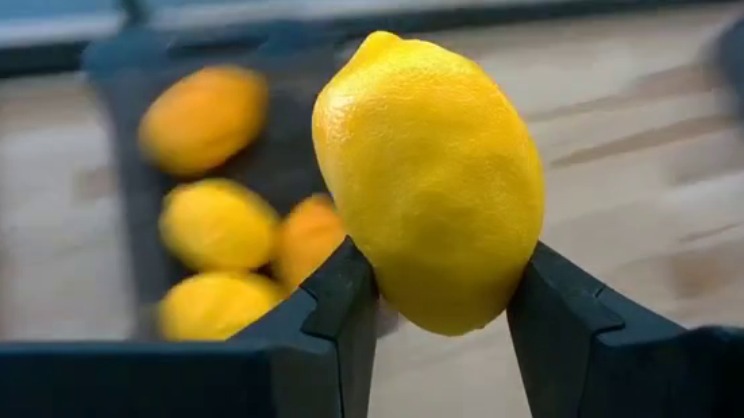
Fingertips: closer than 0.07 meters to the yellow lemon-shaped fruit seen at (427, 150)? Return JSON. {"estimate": true}
